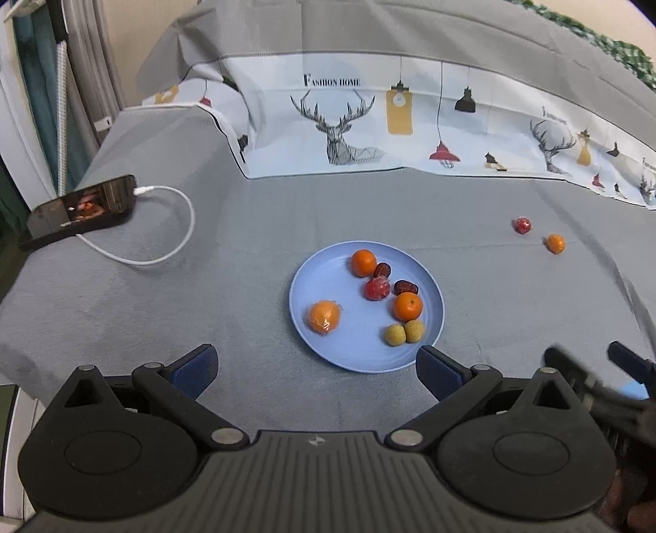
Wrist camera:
the blue plate_width: 19.7 cm
the small red fruit distance to camera: 48.0 cm
the smartphone-the grey sheet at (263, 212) closer to camera: The smartphone
which nearer the blue plate vs the small orange: The blue plate
